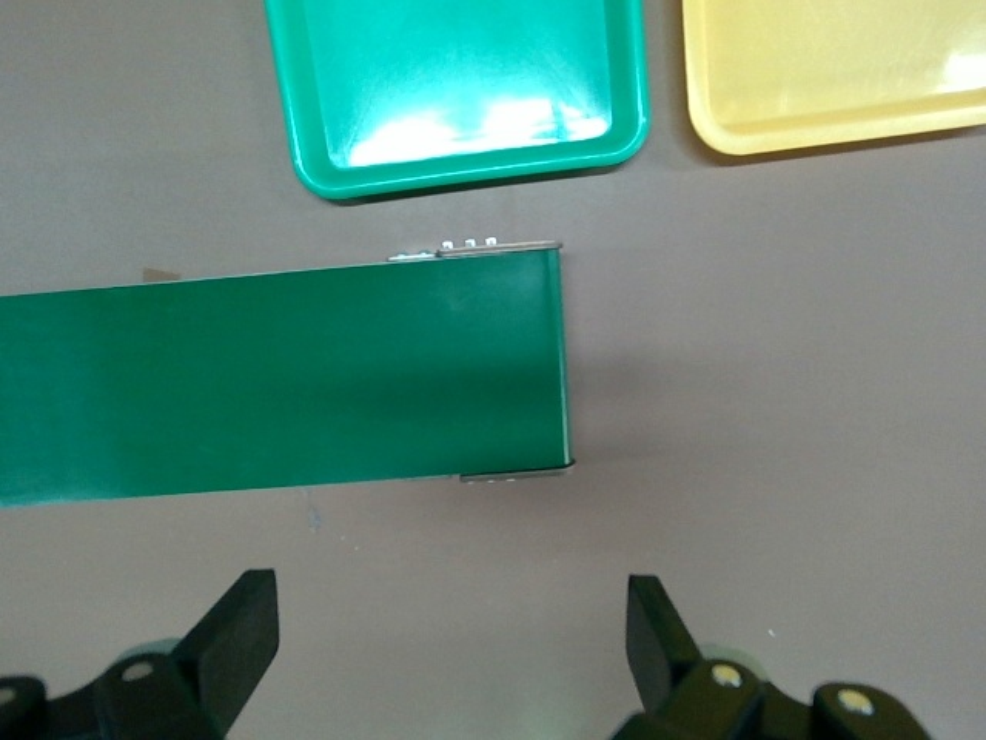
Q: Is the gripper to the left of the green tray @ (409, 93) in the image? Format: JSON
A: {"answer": false}
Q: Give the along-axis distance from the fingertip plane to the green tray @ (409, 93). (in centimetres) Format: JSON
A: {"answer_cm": 29.7}
